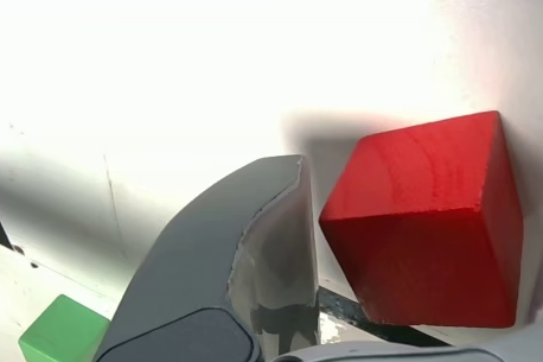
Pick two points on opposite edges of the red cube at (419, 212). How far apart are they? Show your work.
Physical size ≈ 5.3 cm
Opposite edges: (403, 129), (442, 325)
Apparent size = √((442 − 403)² + (325 − 129)²) = 200 px
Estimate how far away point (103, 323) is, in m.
0.316
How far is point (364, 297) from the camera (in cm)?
12.1
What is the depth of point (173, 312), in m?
0.075
